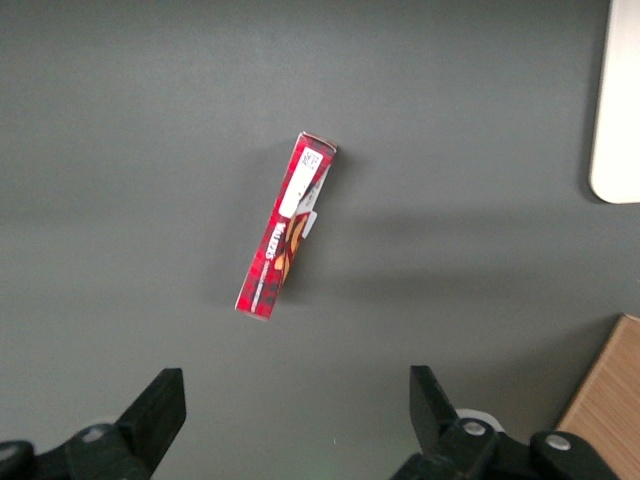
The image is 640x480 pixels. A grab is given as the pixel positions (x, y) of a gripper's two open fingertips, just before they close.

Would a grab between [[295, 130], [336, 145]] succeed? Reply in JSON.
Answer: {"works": false, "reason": "off_balance"}

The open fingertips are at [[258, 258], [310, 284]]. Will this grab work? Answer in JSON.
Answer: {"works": false, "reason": "finger_hits_object"}

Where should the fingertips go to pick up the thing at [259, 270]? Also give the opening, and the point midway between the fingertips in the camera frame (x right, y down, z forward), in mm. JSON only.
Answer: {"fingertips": [[261, 219], [300, 234]], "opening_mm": 46, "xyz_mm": [-46, -20, 427]}

